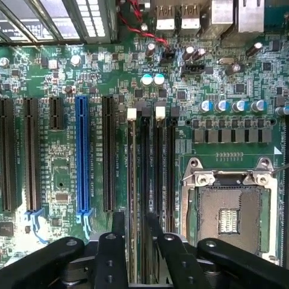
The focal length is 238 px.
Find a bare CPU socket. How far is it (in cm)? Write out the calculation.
Position in the image: (228, 210)
Edge pixels: (198, 215), (259, 219)
Apparent size = sqrt((259 - 198)**2 + (219 - 215)**2) = 61 px
Real size ~ 4.9 cm
Depth = focal length * real size / apparent size = 238 * 4.9 / 61 = 19.1 cm
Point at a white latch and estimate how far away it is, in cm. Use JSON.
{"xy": [132, 114], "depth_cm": 17.1}
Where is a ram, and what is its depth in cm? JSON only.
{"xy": [133, 180], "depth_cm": 18.8}
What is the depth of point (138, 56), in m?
0.186
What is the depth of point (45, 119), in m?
0.192
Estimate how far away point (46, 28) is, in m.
0.163
